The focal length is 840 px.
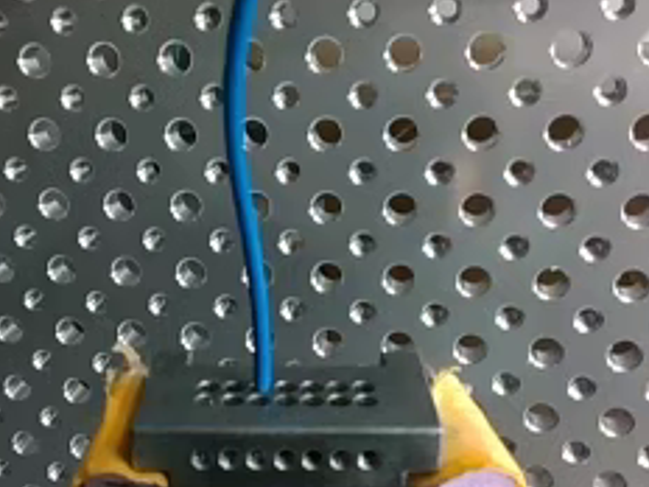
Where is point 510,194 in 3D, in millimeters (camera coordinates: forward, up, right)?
(224, 13, 48)

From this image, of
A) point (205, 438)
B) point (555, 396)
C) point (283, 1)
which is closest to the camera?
point (205, 438)

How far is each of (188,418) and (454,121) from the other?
0.133m

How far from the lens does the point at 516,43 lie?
0.700ft

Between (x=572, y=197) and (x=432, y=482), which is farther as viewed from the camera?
(x=572, y=197)

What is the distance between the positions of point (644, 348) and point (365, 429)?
0.147 metres

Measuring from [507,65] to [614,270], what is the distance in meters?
0.060

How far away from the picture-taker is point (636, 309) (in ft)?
0.750

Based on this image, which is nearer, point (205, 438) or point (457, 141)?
point (205, 438)

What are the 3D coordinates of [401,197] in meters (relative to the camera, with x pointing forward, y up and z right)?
(0.234, 0.013, 0.021)

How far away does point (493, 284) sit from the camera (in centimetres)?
23.1

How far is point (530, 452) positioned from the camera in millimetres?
244

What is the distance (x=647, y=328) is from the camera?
230 millimetres

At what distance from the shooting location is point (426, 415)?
11.2cm

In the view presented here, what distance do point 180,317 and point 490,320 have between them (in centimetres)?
8.9

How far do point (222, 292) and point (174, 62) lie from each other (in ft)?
0.214

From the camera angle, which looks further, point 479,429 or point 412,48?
point 412,48

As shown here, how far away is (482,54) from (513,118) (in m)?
0.018

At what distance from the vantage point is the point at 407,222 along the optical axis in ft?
0.755

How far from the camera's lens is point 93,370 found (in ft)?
0.836

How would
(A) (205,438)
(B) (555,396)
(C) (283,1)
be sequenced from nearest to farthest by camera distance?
(A) (205,438) < (C) (283,1) < (B) (555,396)

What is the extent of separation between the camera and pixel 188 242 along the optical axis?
9.40 inches

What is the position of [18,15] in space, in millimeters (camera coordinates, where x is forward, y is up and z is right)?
(226, 61, -82)
